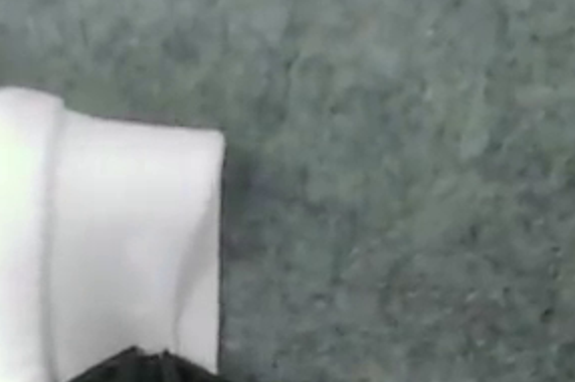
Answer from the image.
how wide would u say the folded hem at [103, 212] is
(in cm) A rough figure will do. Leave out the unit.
2
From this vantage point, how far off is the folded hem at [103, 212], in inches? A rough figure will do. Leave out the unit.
4
